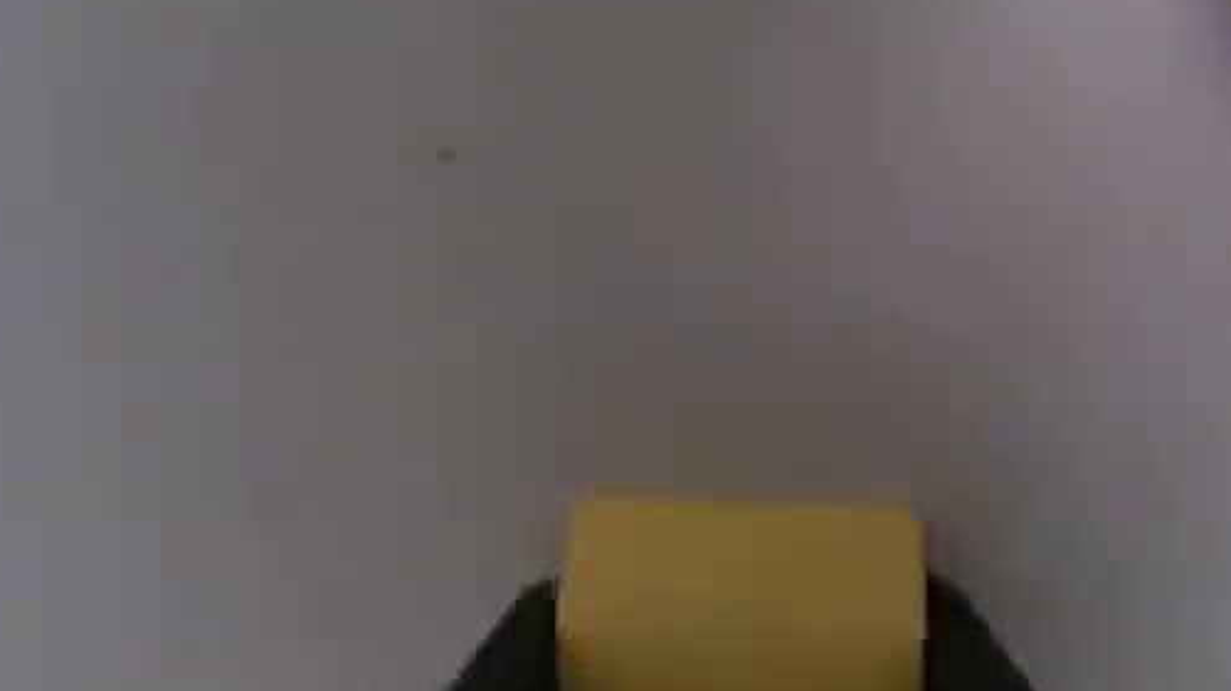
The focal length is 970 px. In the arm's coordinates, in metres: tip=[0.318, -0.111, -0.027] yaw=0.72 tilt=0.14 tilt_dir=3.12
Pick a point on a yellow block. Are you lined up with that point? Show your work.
Yellow block: pixel (738, 620)
Where the gripper would land: (739, 642)
Error right in the image ≈ 0.001 m
Error up in the image ≈ 0.014 m
Image right, in the arm's axes = (cos(yaw), sin(yaw)) = (cos(0.72), sin(0.72)) = (0.752, 0.659)
Image up, in the arm's axes = (-sin(yaw), cos(yaw)) = (-0.659, 0.752)
Move = error right * image right + error up * image up = 0.001 * (0.752, 0.659) + 0.014 * (-0.659, 0.752) = (-0.008, 0.011) m
Goal = tip + move = (0.318, -0.111) + (-0.008, 0.011) = (0.310, -0.100) m
Distance to move = sqrt((-0.008)^2 + 0.011^2) = 0.014 m
Lined up (within 0.02 m)? 0.014 < 0.02, so yes
